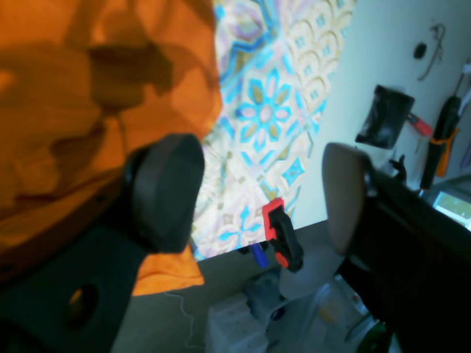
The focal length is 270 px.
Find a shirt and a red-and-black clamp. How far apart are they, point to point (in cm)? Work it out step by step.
Shirt: at (38, 98), depth ≈ 14.3 cm
Red-and-black clamp: at (280, 236), depth ≈ 32.0 cm
Offset in the image plane ≈ 18.7 cm
Depth offset = 32.0 - 14.3 = 17.7 cm
Straight-line distance = √(offset in the image plane² + depth offset²) = √(18.7² + 17.7²) = 25.7 cm
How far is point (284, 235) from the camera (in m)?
0.311
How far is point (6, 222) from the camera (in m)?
0.156
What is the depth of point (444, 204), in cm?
155.9
